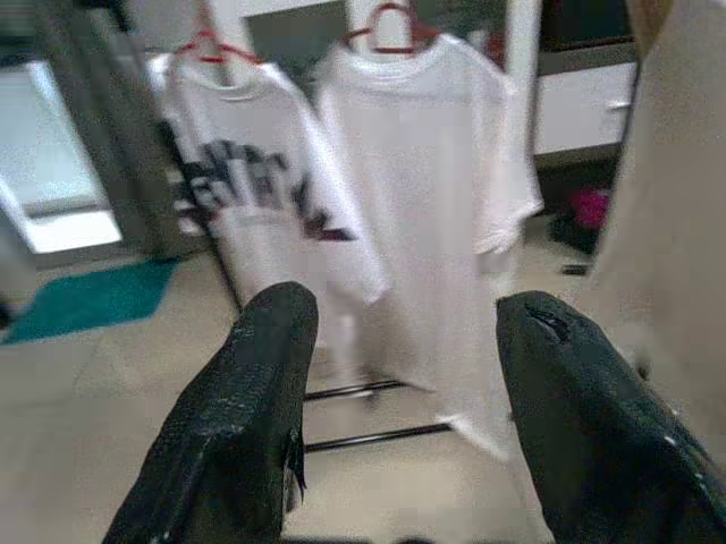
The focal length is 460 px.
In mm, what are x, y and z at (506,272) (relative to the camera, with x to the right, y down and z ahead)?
(199, 1, 655)

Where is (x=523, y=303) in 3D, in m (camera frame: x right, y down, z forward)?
(0.029, 0.006, 0.086)

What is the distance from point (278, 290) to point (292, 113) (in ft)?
1.50

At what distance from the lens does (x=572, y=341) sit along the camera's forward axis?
0.244 feet

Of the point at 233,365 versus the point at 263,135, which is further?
the point at 263,135

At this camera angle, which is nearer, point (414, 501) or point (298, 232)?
point (298, 232)

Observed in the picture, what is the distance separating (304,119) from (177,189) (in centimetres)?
31.6

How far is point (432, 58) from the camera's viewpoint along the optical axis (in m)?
0.53

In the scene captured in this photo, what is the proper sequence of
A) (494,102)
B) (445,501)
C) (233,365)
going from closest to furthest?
(233,365) < (494,102) < (445,501)

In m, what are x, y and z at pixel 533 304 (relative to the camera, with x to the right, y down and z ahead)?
(0.030, 0.006, 0.084)

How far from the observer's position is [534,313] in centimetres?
8.3

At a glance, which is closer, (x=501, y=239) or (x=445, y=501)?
(x=501, y=239)

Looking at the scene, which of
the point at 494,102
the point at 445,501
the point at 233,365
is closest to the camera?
the point at 233,365

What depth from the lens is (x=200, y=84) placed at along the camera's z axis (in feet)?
1.83

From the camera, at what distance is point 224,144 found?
23.80 inches

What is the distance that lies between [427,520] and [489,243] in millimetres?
547

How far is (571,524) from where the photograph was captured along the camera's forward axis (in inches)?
2.92

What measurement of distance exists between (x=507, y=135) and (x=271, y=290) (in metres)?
0.50

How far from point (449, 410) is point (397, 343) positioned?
17.4 cm

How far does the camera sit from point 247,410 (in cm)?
6.2

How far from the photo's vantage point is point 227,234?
0.71 meters

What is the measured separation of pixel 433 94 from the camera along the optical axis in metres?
0.56
